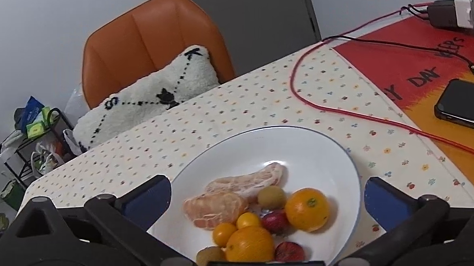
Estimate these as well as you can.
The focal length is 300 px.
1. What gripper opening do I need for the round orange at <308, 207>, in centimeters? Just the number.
3.9
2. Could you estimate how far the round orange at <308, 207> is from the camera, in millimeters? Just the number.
245
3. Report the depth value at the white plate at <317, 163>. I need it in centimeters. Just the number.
30.6
